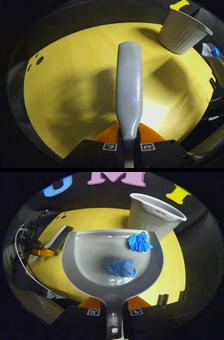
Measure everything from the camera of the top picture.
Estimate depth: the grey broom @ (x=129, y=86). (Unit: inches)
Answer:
3.5 inches
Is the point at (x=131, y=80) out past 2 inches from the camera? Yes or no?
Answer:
Yes
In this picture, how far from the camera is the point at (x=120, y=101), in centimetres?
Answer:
8.9 centimetres
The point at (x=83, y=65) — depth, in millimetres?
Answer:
191 millimetres
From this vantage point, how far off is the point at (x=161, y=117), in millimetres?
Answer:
139 millimetres
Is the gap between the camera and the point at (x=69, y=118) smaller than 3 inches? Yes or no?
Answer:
No
